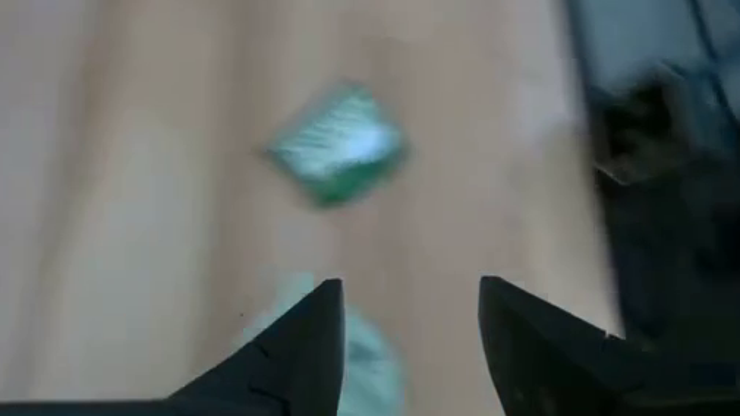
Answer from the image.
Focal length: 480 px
The estimated depth of point (28,265) from the camera is 14 centimetres.
Of point (503,85) and point (485,235), the more distant from the viewpoint is point (503,85).
Looking at point (103,230) and point (230,85), what sits nearer the lens is point (103,230).
